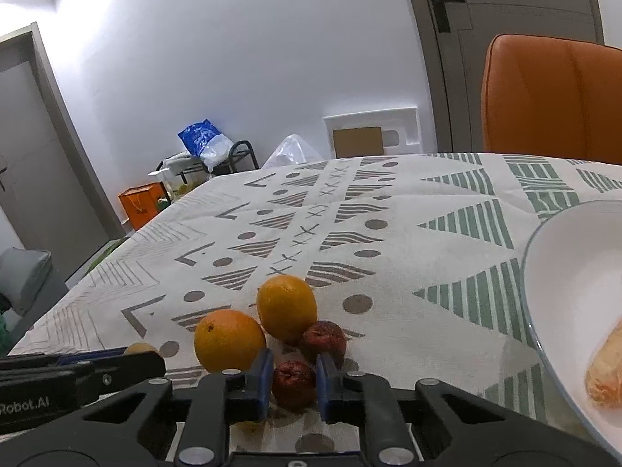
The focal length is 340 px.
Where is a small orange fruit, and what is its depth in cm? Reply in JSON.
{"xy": [228, 338], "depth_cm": 17.8}
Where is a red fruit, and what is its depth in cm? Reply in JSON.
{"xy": [293, 379], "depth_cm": 16.2}
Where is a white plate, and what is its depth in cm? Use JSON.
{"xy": [579, 258], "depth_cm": 15.8}
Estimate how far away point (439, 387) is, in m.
0.09
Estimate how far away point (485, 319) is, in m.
0.17
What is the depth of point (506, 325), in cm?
16.3
